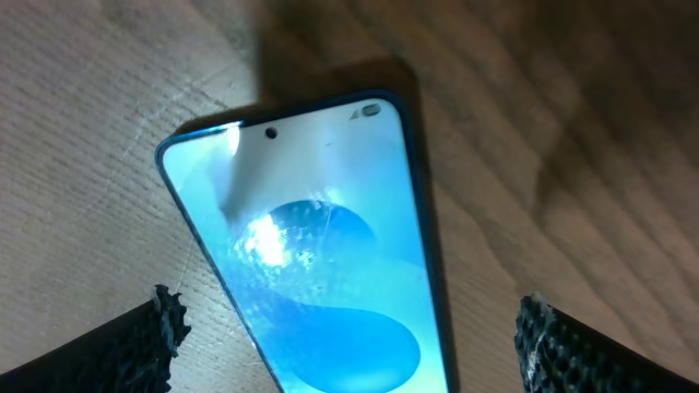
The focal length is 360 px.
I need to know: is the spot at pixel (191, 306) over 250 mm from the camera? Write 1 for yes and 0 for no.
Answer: 0
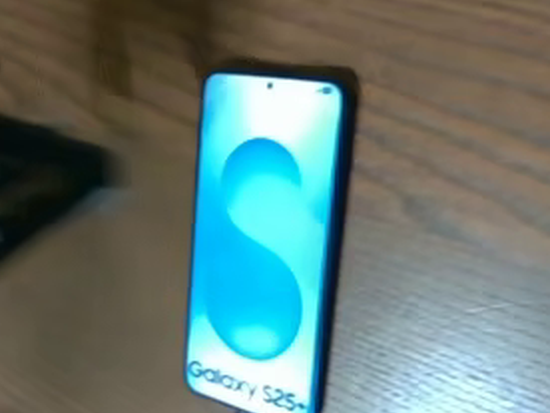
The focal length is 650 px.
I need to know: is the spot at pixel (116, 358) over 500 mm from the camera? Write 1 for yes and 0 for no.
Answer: 0
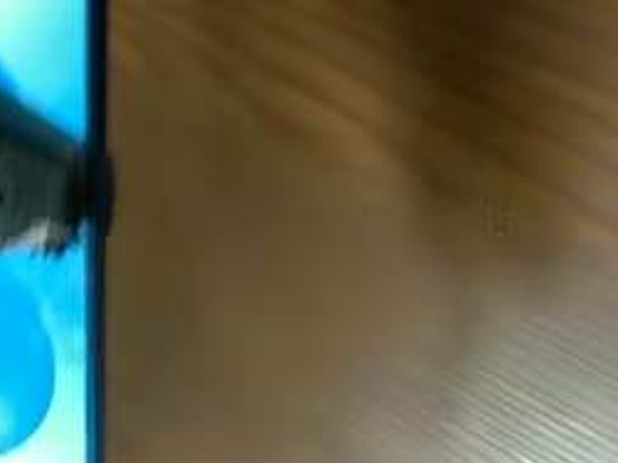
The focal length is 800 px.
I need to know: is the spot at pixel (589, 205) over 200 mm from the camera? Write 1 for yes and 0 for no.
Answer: 1
